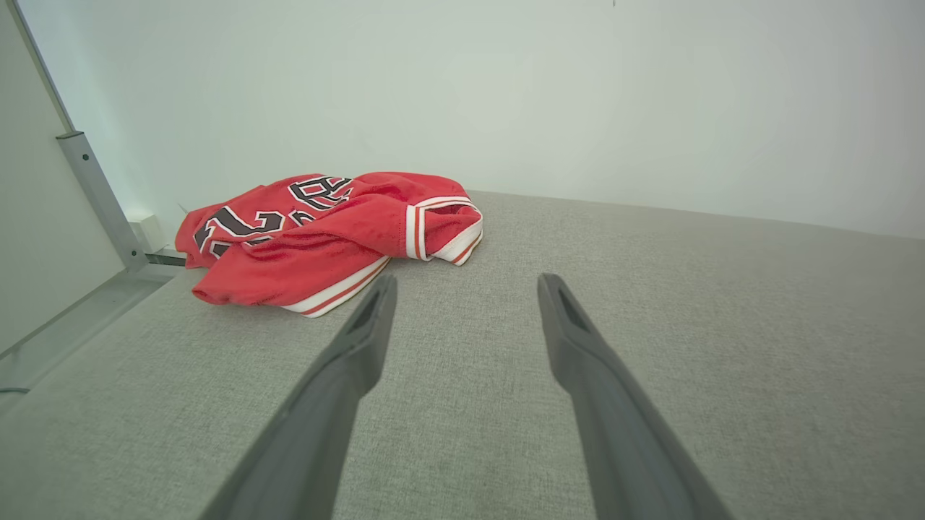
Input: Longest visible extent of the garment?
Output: about 26.0 centimetres
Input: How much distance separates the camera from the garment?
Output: about 25.9 centimetres
